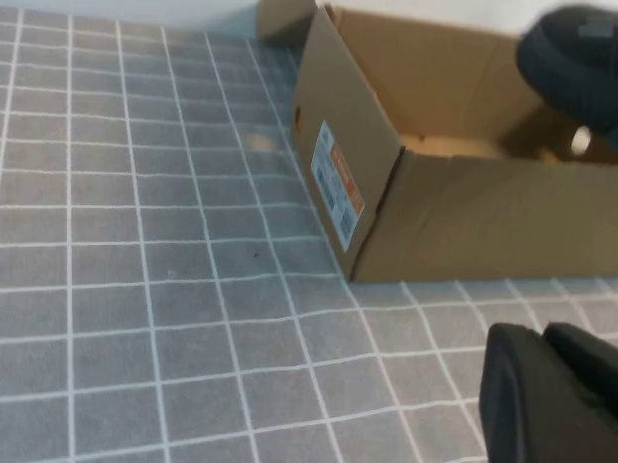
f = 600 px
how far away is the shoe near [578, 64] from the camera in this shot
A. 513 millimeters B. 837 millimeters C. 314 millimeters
C
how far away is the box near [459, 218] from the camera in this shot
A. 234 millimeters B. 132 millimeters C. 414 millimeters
C
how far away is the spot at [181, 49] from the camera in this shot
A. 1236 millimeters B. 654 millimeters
B
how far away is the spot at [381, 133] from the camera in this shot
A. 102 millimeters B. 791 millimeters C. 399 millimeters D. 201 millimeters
C
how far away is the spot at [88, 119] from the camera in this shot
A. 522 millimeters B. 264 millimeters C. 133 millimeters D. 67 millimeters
A
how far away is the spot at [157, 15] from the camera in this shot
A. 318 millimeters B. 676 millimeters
B
